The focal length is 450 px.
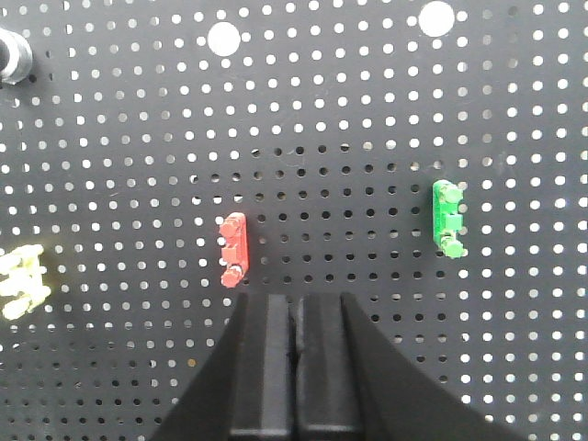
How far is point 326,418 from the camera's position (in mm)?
74

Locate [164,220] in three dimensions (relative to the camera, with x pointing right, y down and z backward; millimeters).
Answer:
(-96, 12, -344)

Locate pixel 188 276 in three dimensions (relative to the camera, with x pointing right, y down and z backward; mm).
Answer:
(-79, 54, -349)

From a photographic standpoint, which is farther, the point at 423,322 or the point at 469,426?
the point at 423,322

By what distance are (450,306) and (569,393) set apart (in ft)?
0.36

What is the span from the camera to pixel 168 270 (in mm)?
350

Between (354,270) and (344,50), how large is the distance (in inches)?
6.20

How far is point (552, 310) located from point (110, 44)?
36.9 centimetres

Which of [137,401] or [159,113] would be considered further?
[137,401]

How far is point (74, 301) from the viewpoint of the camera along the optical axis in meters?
0.36

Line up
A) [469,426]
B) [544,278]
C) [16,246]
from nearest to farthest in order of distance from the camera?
[469,426] < [544,278] < [16,246]

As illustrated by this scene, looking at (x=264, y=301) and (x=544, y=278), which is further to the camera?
(x=544, y=278)

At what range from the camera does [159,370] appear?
1.196 ft

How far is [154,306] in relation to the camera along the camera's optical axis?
1.167 feet

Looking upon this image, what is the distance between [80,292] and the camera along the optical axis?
359 mm

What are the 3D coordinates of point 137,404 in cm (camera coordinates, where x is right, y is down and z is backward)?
(-12.6, 16.2, -37.4)

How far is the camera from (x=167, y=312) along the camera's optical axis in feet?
1.17

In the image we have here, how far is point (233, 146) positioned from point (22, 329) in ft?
0.75

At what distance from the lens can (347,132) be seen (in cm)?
32.3

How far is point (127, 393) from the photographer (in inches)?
14.61

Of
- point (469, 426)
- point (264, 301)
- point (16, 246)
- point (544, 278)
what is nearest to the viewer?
point (469, 426)

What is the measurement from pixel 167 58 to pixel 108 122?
64mm

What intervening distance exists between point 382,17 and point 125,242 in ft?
0.81
